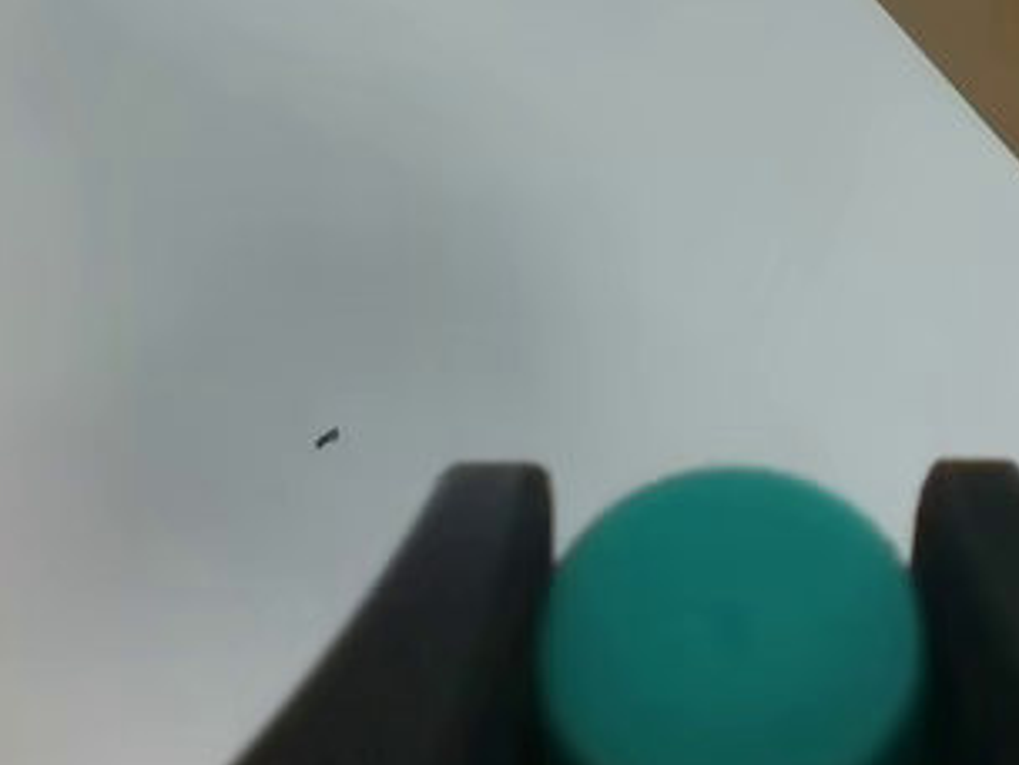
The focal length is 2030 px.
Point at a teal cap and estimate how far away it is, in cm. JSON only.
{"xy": [735, 639], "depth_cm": 10.5}
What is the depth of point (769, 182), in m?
0.572
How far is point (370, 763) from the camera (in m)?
0.088
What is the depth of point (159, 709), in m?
0.396
